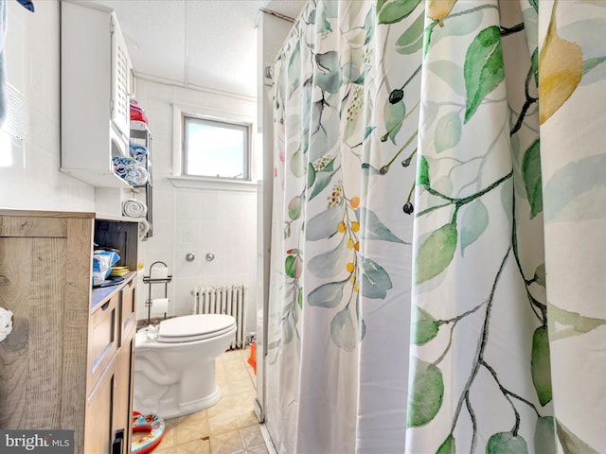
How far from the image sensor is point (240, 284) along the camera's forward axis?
233 centimetres

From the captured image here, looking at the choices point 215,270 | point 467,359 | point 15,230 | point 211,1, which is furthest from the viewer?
point 215,270

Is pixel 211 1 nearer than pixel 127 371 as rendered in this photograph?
No

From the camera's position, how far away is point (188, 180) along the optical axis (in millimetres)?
2160

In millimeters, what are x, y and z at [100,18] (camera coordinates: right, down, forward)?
(-849, -877, 1089)

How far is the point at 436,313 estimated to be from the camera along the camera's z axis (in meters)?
0.39

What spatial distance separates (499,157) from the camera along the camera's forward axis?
0.38 m

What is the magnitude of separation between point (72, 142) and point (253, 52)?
4.12 ft

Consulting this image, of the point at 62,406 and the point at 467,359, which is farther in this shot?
the point at 62,406

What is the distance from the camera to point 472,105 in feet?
1.32

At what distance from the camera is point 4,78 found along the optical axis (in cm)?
53

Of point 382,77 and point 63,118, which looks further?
point 63,118

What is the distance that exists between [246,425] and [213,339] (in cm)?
50

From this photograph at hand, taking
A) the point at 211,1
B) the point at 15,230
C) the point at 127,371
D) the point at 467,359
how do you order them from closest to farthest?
the point at 467,359 < the point at 15,230 < the point at 127,371 < the point at 211,1

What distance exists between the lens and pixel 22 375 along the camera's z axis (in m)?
0.47

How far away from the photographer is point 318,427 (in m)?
0.80

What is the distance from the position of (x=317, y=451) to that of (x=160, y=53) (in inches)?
92.3

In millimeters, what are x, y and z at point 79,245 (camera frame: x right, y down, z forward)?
(-419, 35, 486)

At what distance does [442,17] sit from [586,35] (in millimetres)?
213

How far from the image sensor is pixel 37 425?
18.3 inches

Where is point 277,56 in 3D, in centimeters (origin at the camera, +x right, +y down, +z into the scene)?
(-13, -86, 131)

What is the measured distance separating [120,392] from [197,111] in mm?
2078

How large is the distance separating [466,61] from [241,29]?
5.24 feet
